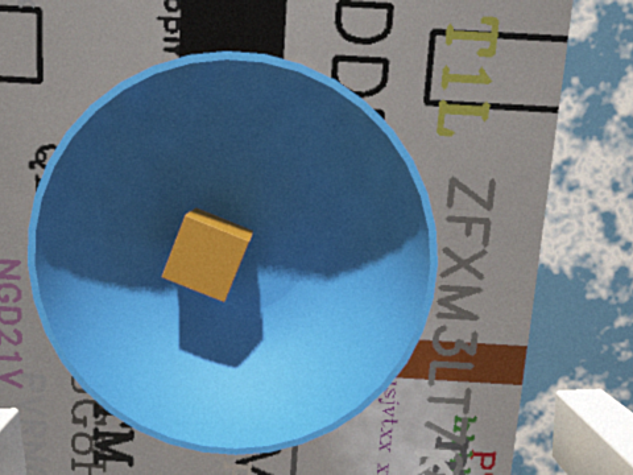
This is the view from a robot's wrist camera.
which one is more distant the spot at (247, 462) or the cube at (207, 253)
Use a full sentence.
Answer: Looking at the spot at (247, 462) and the cube at (207, 253), the one further back is the spot at (247, 462).
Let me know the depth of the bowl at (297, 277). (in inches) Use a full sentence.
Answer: From the lens, the bowl at (297, 277) is about 11.2 inches away.
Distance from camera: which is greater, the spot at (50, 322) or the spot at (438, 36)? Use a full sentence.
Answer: Comparing how far the spot at (50, 322) and the spot at (438, 36) are from the camera, the farther is the spot at (438, 36).
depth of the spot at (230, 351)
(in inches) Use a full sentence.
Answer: From the lens, the spot at (230, 351) is about 11.2 inches away.
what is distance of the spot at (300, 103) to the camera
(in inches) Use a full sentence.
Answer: The depth at the spot at (300, 103) is 9.8 inches.
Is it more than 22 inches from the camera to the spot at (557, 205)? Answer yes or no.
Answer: No
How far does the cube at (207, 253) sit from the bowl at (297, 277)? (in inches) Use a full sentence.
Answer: The segment joining the bowl at (297, 277) and the cube at (207, 253) has a length of 2.1 inches.
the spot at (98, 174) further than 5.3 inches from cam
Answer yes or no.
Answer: Yes
